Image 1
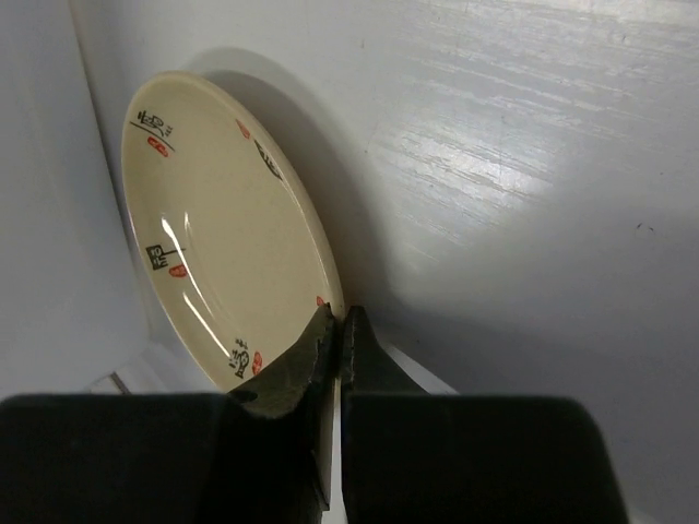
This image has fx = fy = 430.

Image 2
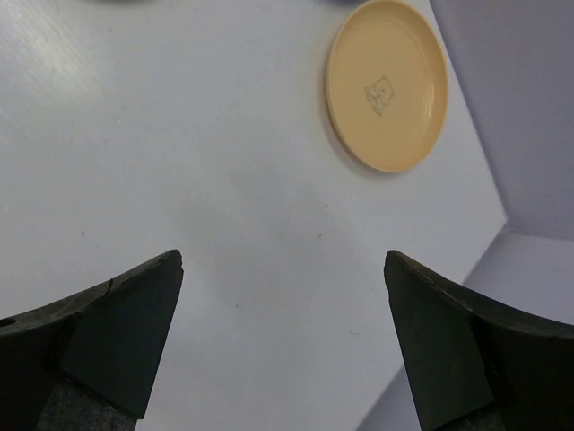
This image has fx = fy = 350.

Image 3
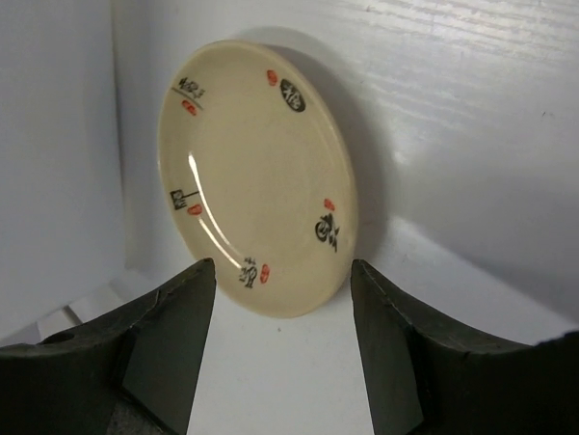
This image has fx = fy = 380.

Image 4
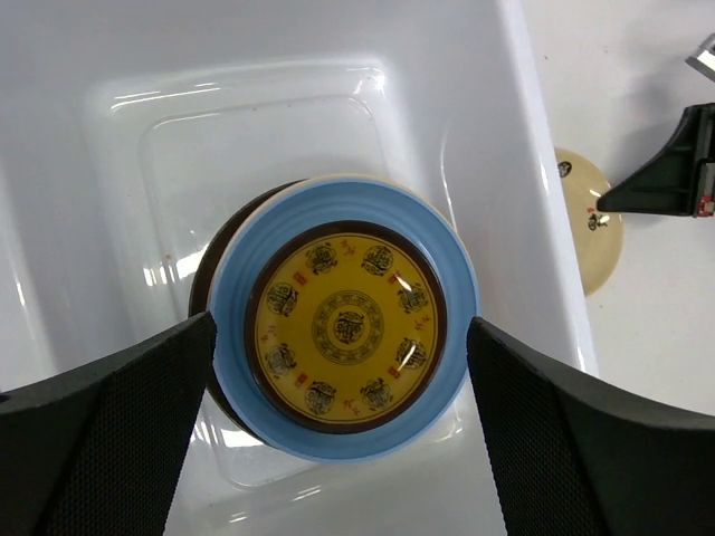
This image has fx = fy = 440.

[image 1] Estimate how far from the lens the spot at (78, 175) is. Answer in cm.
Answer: 24.6cm.
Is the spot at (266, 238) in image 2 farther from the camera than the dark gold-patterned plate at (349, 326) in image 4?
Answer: Yes.
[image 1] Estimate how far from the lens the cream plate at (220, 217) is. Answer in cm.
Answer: 18.8cm.
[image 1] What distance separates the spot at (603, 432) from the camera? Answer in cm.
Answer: 10.2cm.
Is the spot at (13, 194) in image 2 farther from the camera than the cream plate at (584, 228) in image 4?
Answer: No.
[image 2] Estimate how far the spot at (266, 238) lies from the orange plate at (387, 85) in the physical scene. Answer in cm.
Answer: 24.6cm.
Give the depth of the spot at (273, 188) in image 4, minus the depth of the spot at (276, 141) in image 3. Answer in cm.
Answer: 17.3cm.
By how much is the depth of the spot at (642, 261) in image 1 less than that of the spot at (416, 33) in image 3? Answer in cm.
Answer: 5.8cm.
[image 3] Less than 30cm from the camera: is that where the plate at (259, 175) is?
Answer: Yes.
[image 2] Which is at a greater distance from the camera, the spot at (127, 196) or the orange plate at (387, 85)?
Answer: The orange plate at (387, 85).
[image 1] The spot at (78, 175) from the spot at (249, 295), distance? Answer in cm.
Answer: 13.9cm.
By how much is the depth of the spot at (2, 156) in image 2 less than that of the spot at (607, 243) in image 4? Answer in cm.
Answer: 20.3cm.
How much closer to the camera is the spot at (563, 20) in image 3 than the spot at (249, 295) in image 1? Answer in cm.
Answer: 8.5cm.
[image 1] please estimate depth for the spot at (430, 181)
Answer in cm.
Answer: 10.8cm.
